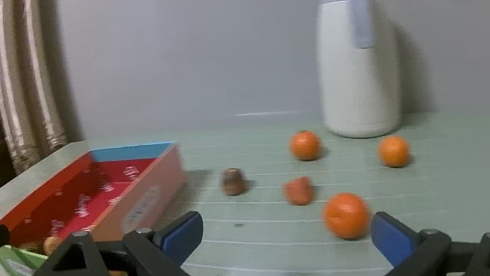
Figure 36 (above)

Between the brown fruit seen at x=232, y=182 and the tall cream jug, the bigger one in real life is the tall cream jug.
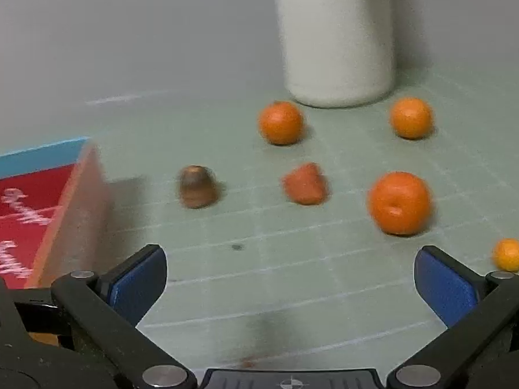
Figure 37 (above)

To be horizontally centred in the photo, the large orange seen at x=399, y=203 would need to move left.
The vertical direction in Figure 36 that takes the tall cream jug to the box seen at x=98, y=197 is down.
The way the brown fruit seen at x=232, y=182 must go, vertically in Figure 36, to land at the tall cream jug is up.
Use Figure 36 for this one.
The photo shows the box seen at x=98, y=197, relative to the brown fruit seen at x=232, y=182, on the left.
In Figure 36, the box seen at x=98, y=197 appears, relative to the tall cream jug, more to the left.
